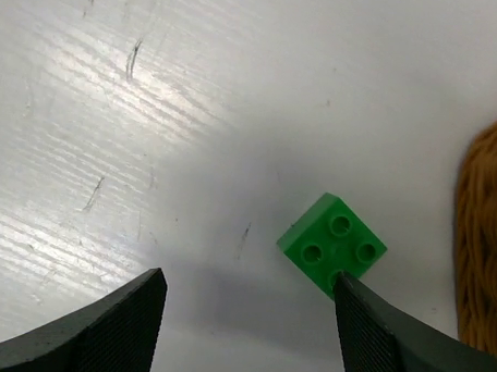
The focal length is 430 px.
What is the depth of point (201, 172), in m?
0.176
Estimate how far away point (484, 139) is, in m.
0.181
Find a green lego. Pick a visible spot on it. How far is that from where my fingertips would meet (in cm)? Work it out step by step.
Where the fingertips would meet: pixel (247, 278), depth ≈ 14.9 cm
Green lego: pixel (327, 242), depth ≈ 16.6 cm
Forward = object depth − fingertip depth = 16.6 − 14.9 = 1.7 cm
Right of the fingertips ≈ 3.0 cm
Down from the fingertips ≈ -1.2 cm
Straight-line distance = √(forward² + right² + down²) = √(1.7² + 3.0² + (-1.2)²) = 3.7 cm
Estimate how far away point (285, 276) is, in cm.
18.7
